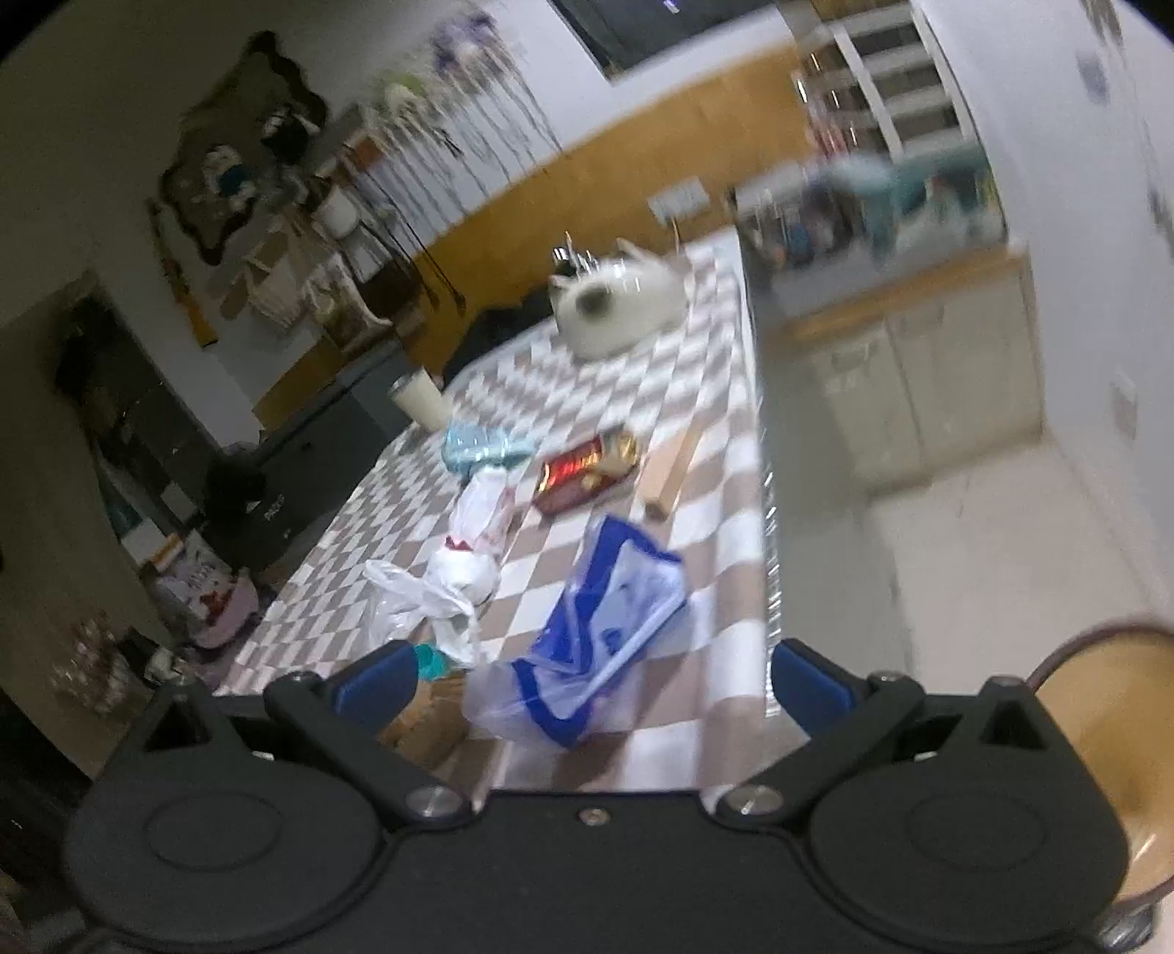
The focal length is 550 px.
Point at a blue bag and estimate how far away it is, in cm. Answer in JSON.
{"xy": [610, 624], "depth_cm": 25.0}
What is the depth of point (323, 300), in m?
1.73
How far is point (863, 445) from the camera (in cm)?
113.8
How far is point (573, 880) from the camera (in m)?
0.04
